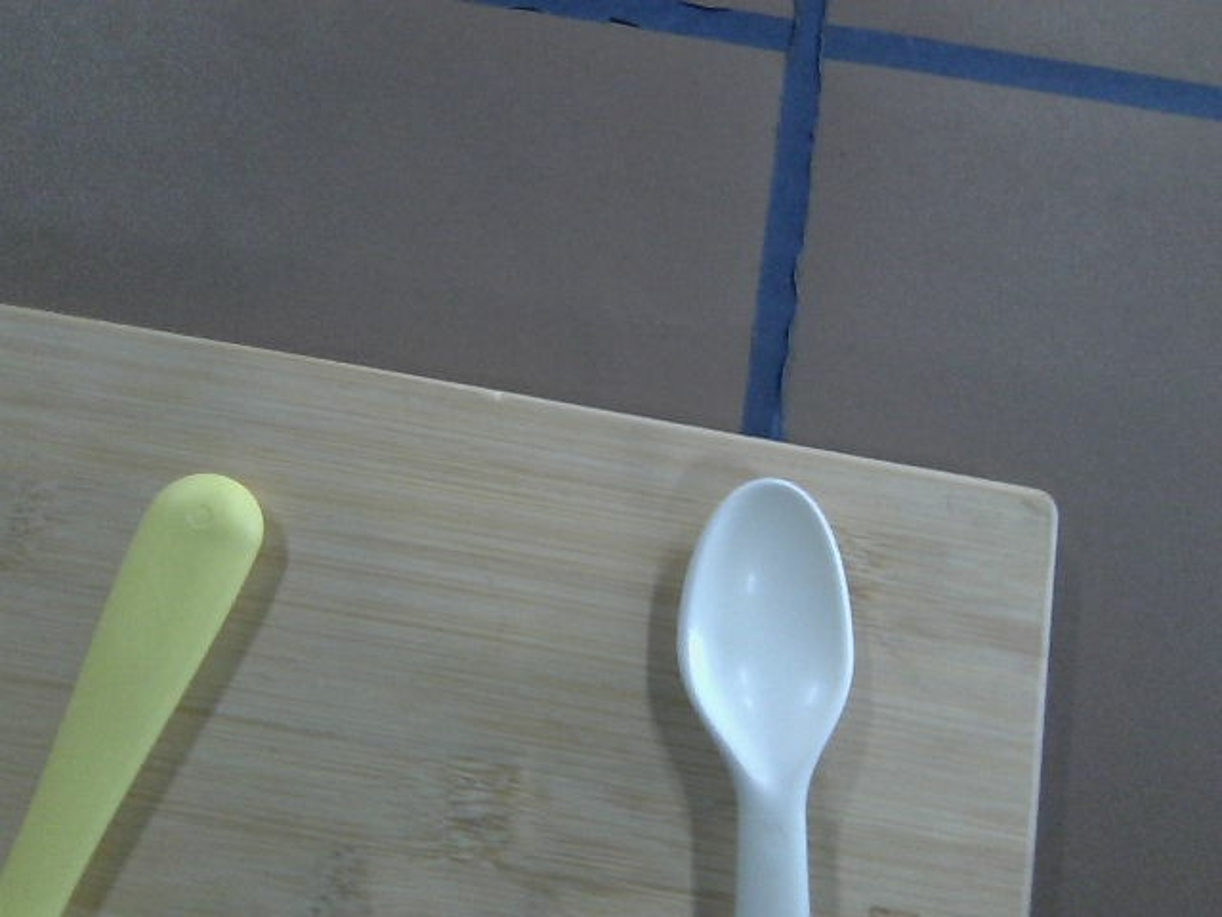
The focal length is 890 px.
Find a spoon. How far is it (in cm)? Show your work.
Pixel: (766, 621)
Edge pixels: (692, 698), (846, 698)
Size in pixels = 846 - 692 = 154 px
True size: about 3.0 cm
Distance from the camera = focal length * true size / size in pixels = 890 * 3.0 / 154 = 17.3 cm
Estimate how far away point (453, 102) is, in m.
0.22
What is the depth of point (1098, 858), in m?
0.18
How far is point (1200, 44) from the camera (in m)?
0.23
